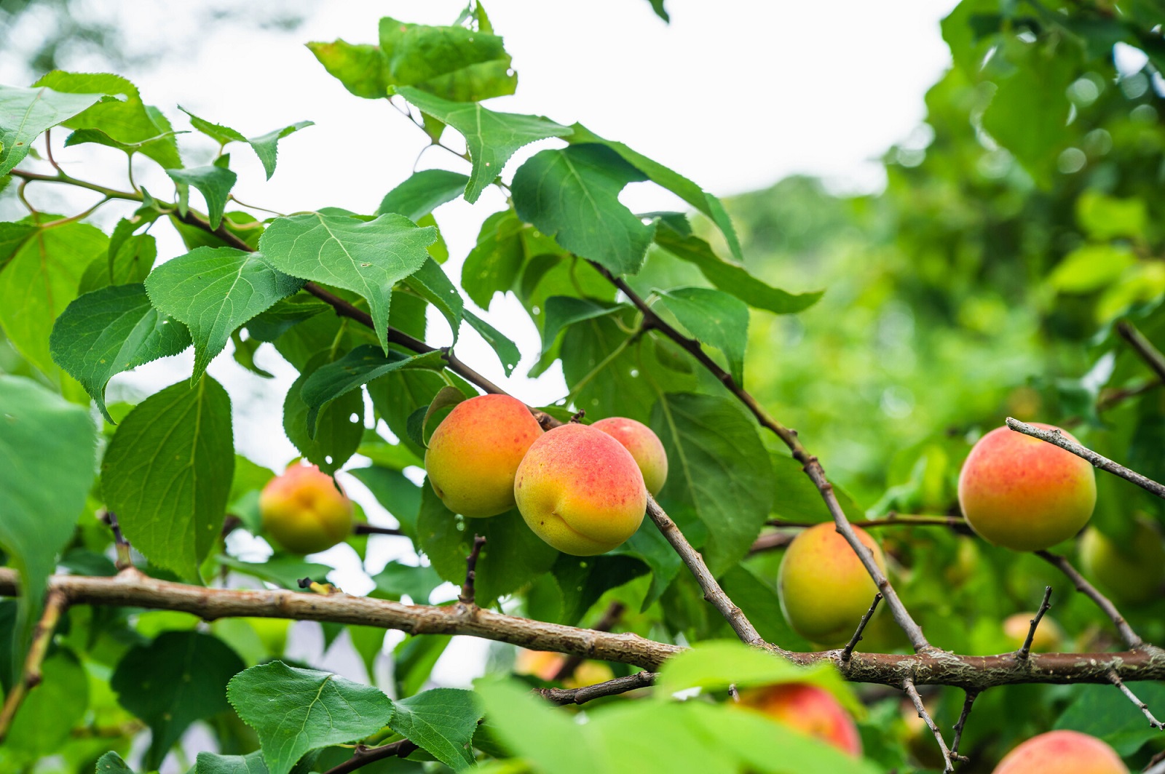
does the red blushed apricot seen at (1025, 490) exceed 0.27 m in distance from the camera yes
